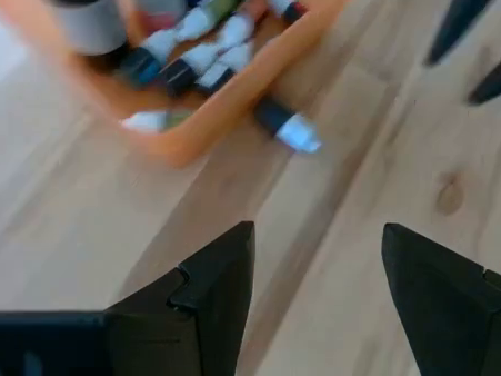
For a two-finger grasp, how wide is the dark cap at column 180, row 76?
About 0.020 m

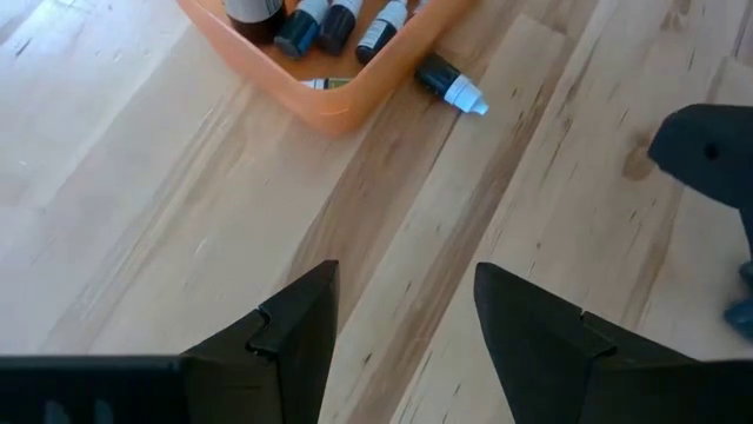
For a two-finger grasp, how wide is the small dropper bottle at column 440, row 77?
About 0.017 m

